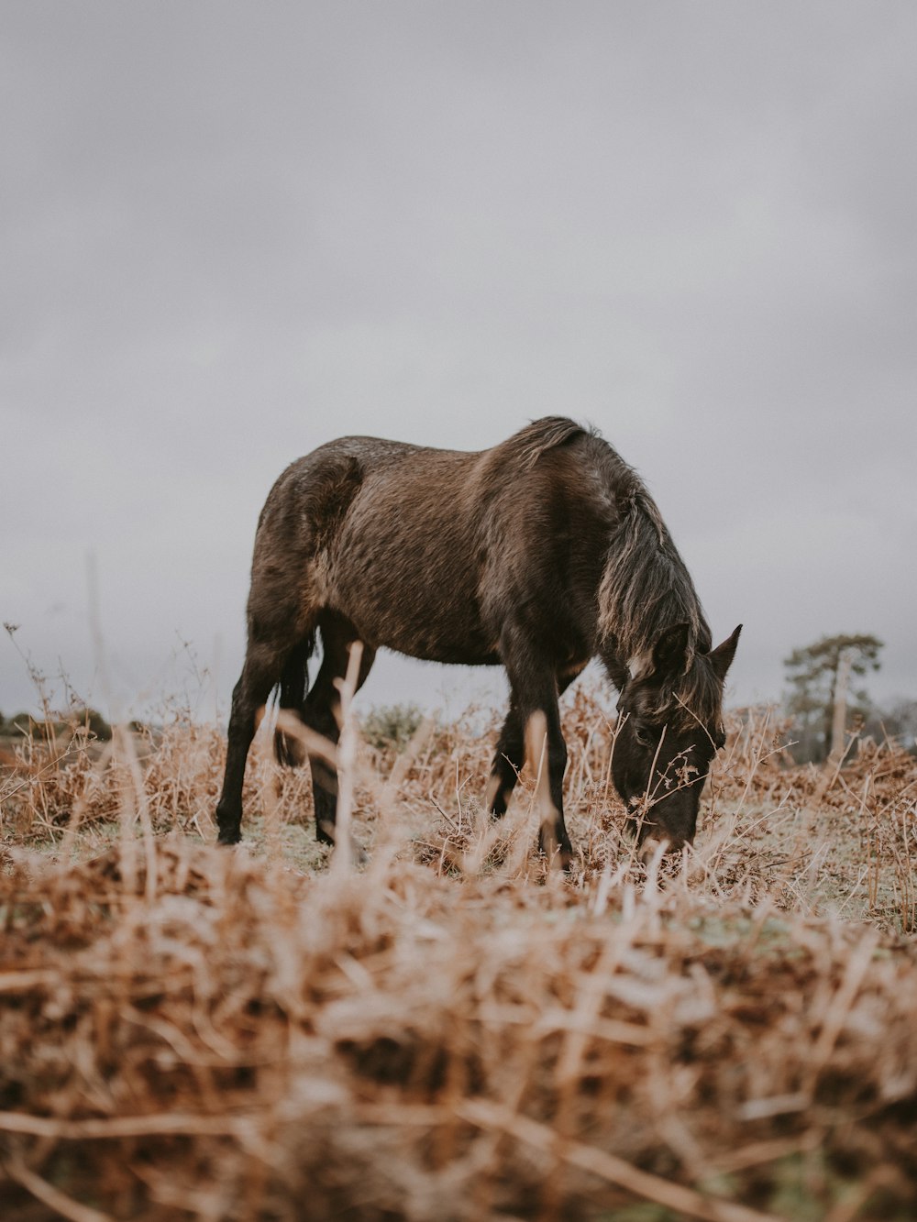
> What's the depth of the grazing horse at pixel (484, 600) in this frame? Measure in metres. Roughly is fine.
3.3 metres
